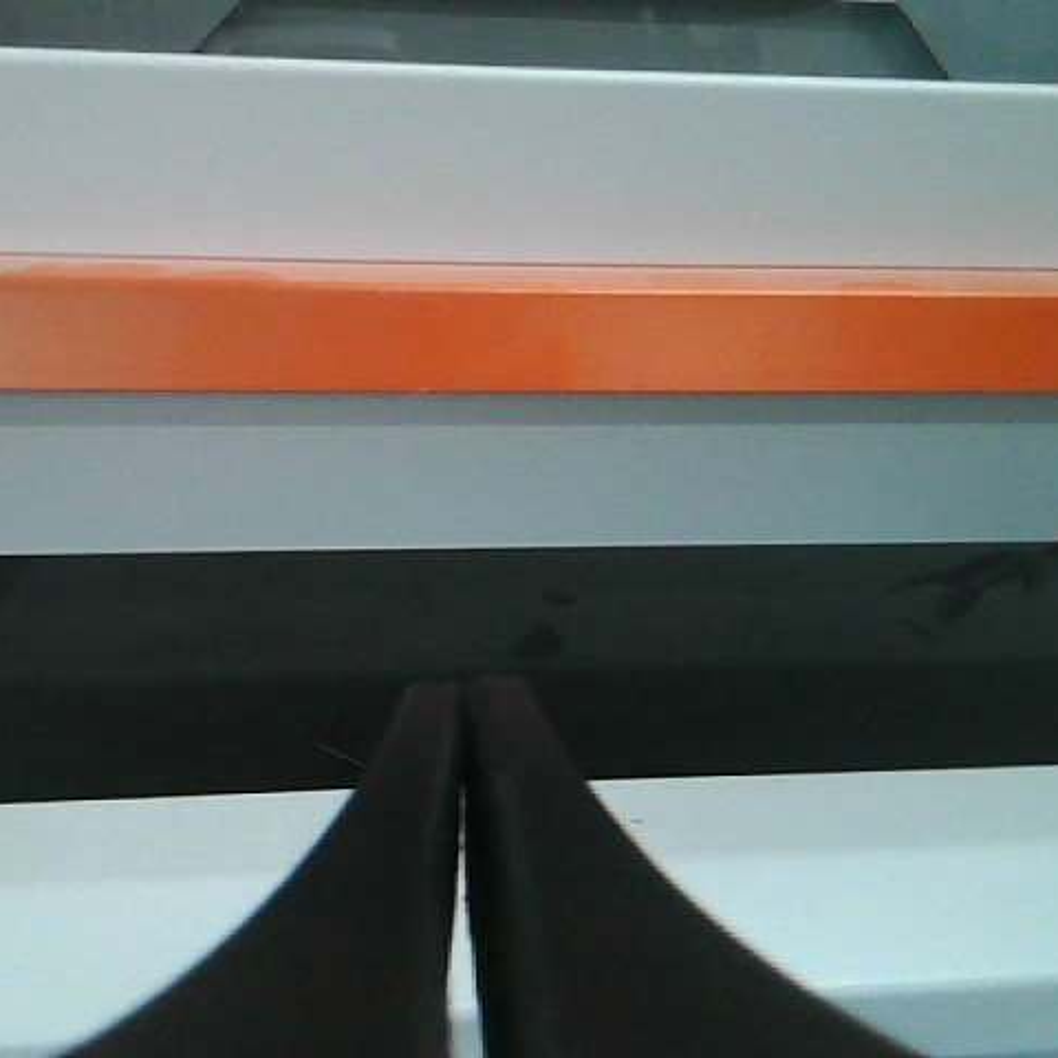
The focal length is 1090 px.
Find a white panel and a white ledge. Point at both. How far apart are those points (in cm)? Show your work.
White panel: pixel (490, 155), depth ≈ 21.1 cm
White ledge: pixel (5, 902), depth ≈ 22.7 cm
Offset across the image ≈ 18.1 cm
Depth offset = 22.7 − 21.1 = 1.6 cm
Distance = √(offset across the image² + depth offset²) = √(18.1² + 1.6²) = 18.2 cm
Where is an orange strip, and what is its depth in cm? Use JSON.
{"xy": [490, 333], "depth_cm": 20.1}
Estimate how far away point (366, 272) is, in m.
0.21
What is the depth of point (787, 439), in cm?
23.4
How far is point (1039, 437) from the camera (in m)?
0.24
